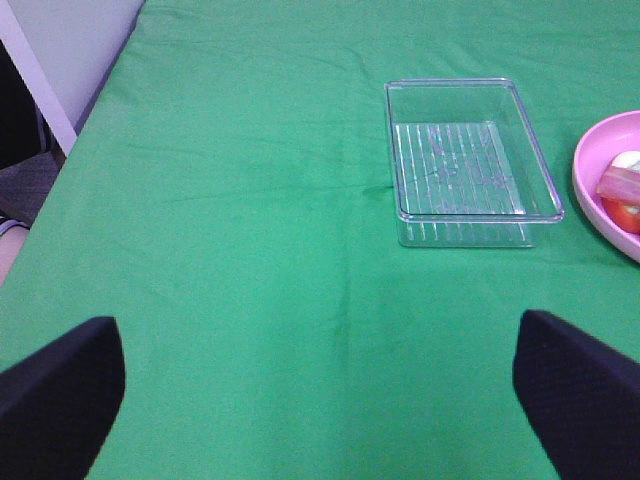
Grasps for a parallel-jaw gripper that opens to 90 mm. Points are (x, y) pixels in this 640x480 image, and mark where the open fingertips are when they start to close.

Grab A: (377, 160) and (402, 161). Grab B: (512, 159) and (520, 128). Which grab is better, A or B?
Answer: A

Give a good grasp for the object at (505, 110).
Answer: [[491, 145], [541, 141]]

